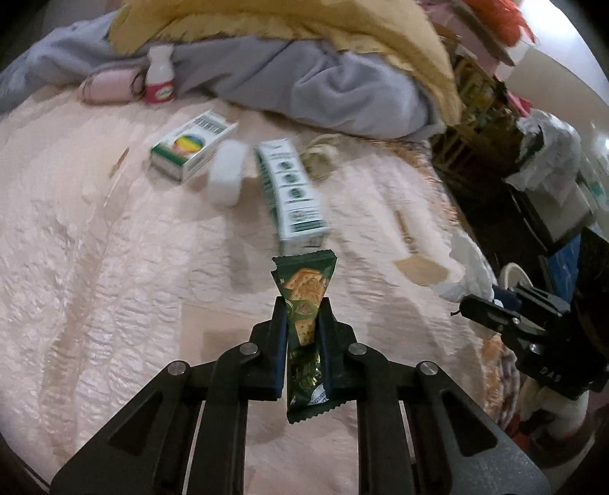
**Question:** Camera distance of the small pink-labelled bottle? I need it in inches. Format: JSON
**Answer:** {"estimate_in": 9.6}

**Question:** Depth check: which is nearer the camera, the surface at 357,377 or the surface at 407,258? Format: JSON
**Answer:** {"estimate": "surface at 357,377"}

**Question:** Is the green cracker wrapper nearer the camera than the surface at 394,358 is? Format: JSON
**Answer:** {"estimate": true}

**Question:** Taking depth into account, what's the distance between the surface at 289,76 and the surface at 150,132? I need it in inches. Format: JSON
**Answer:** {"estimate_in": 8.1}

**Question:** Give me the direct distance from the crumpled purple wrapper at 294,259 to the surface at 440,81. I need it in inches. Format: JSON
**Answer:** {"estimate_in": null}

